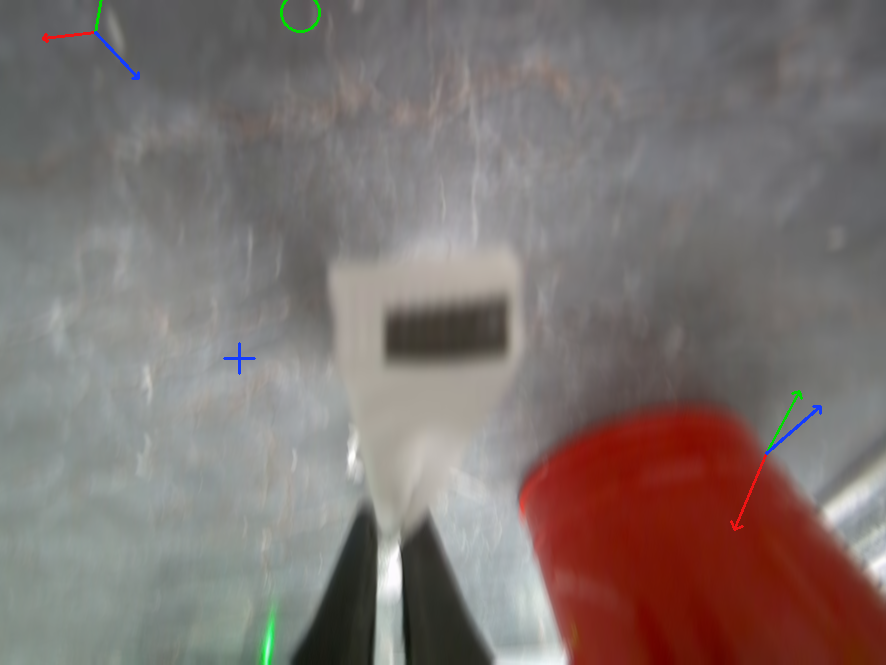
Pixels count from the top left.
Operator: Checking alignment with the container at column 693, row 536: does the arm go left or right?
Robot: Right.
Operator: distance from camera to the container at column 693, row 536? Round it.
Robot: ~10 centimetres.
